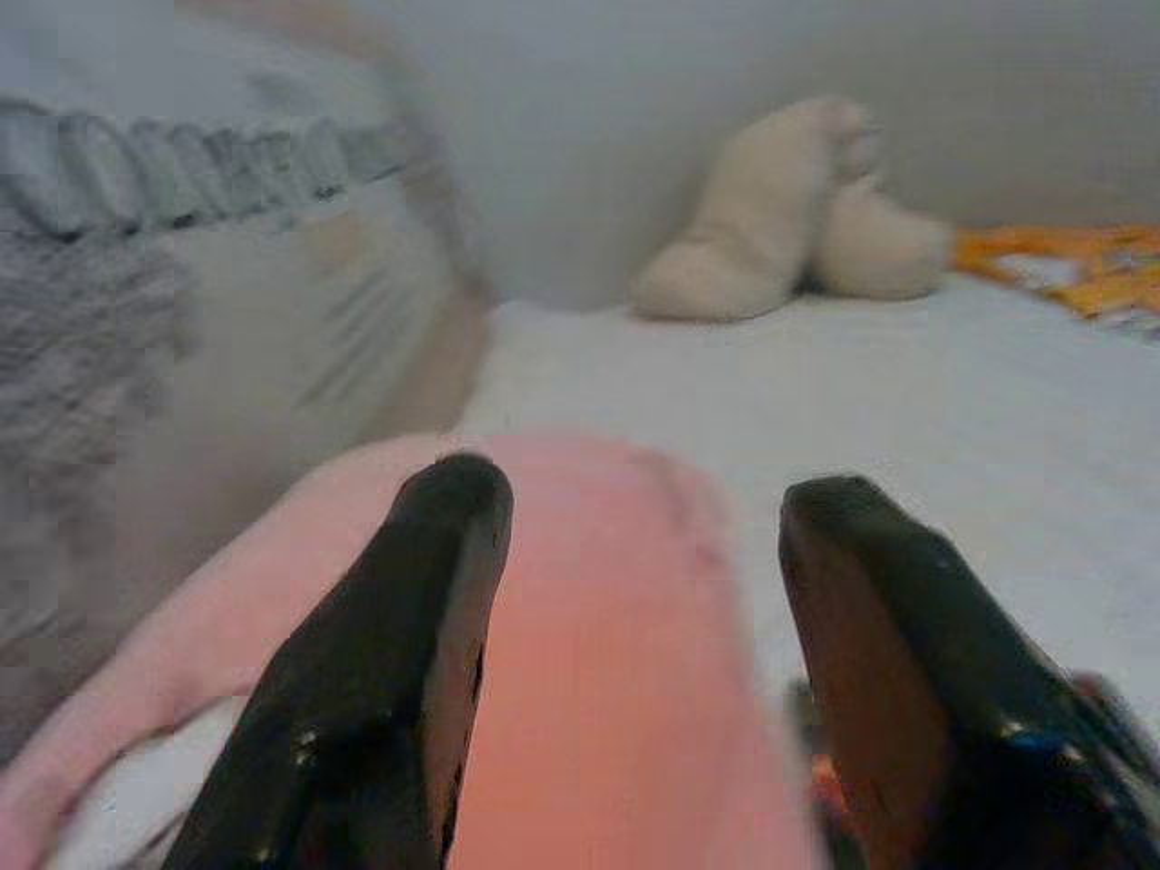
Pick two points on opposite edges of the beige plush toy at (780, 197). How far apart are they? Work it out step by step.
Real span ≈ 24.7 cm
Endpoints: (770, 117), (793, 291)
Span in the image = √((793 - 770)² + (291 - 117)²) = 176 px
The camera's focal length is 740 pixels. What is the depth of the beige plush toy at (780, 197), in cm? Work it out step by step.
Distance from the camera = focal length · real span / span in the image = 740 · 24.7 / 176 = 103.9 cm
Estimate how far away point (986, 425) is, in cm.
64.2
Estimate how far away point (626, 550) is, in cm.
28.5
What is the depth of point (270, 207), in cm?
49.7
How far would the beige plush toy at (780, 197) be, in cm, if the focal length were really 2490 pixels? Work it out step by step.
Distance from the camera = focal length · real span / span in the image = 2490 · 24.7 / 176 = 349.4 cm
